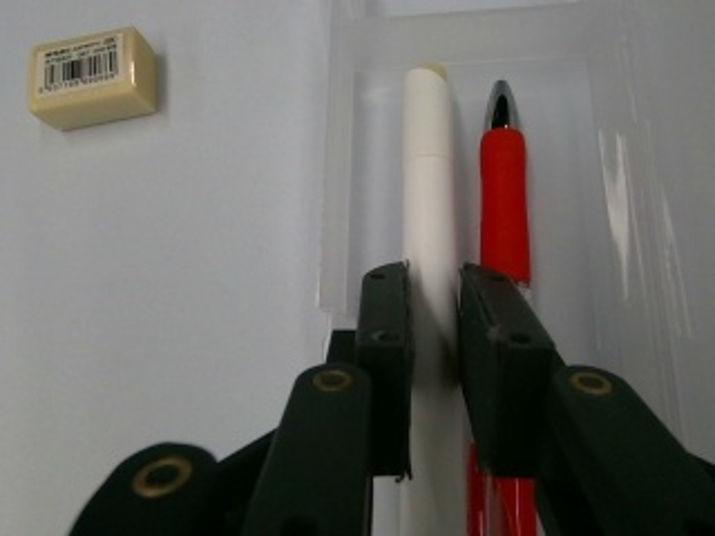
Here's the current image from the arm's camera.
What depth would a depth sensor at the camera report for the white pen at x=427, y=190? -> 9.7 cm
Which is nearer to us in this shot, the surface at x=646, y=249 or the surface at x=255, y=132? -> the surface at x=646, y=249
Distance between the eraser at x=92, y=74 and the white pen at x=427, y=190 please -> 10.8 cm
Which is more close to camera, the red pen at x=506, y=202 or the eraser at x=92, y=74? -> the red pen
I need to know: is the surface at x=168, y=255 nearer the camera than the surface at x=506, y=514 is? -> no
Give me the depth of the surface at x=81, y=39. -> 14.6 cm
